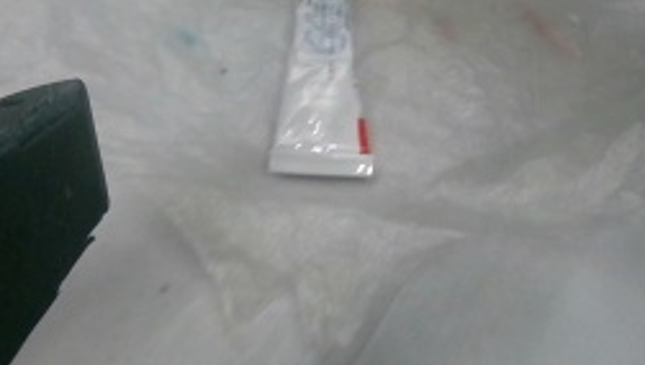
Estimate the camera's range to the spot at (x=458, y=83). No need to be exact. Reply in plain English.
=> 8 inches from the camera.
Based on this photo, what's the distance between the spot at (x=407, y=86) and the spot at (x=65, y=101)? No need to be exact. Reply in plain English.
=> Close to 6 inches.
Camera distance of the spot at (x=327, y=173)? No need to be exact. Reply in plain English.
=> It's 7 inches away.
Kindly provide the distance between the spot at (x=458, y=83) and the spot at (x=327, y=173). No need to be exact. Reply in plain English.
=> approx 3 inches
Which is closer to where the photo was taken from, the spot at (x=65, y=101) or the spot at (x=458, y=353)? Reply in plain English.
=> The nearer one is the spot at (x=65, y=101).
